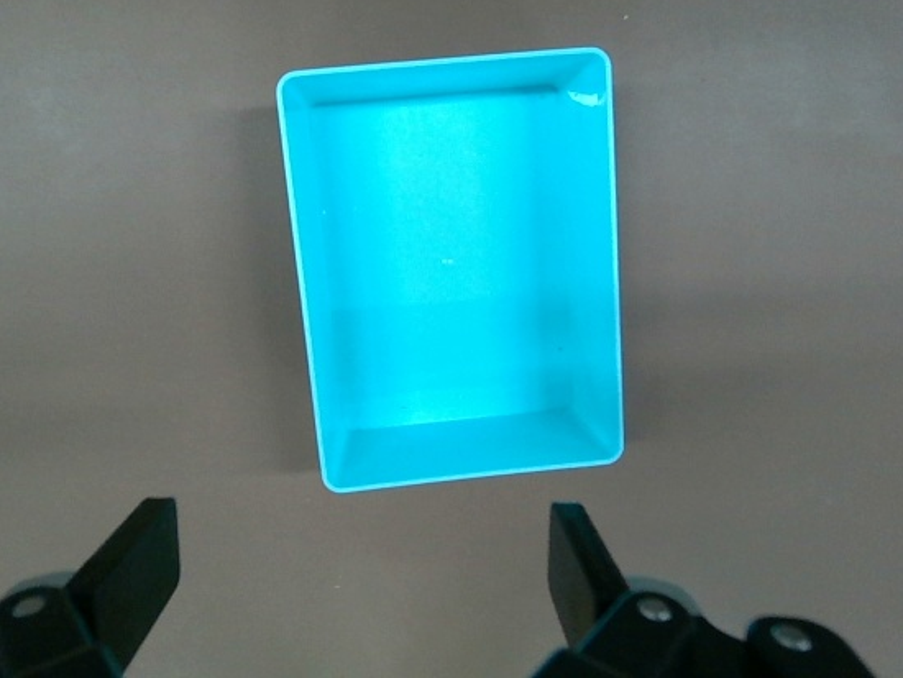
Question: In this image, is the bin at pixel column 590, row 73 less than 80 centimetres from the tips of the fingers? Yes or no?
Answer: Yes

